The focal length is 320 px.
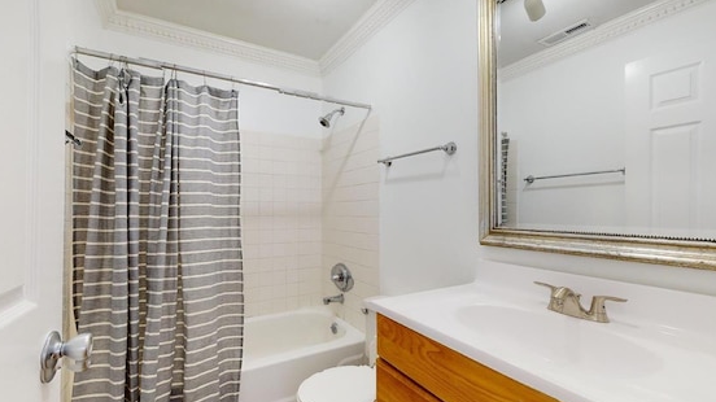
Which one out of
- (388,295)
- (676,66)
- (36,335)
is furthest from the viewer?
(388,295)

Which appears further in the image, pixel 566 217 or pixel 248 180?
pixel 248 180

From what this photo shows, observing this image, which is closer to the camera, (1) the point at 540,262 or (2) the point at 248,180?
(1) the point at 540,262

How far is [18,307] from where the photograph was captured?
402 millimetres

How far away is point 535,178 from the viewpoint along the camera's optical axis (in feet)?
3.94

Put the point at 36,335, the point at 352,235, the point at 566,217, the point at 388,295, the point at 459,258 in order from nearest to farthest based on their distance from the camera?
the point at 36,335, the point at 566,217, the point at 459,258, the point at 388,295, the point at 352,235

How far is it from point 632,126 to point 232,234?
1555 millimetres

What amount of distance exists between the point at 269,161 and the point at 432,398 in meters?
1.97

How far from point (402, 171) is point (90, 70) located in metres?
1.51

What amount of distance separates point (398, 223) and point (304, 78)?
152 centimetres

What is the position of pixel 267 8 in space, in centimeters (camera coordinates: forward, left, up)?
(187, 54, 114)

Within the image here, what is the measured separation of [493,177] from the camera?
50.1 inches

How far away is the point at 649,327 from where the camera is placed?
2.79 feet

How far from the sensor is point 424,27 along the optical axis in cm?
161

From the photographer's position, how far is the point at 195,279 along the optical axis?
139 centimetres

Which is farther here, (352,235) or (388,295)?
(352,235)

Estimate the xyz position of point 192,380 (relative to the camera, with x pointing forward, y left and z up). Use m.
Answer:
(1.36, 0.74, -0.81)

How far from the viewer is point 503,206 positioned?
125 cm

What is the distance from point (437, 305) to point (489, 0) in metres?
1.19

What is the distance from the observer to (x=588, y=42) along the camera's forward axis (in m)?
1.08

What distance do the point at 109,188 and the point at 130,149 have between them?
0.62 feet

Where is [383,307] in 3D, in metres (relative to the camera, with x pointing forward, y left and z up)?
(1.00, -0.07, -0.34)

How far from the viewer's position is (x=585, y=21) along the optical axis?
109 cm
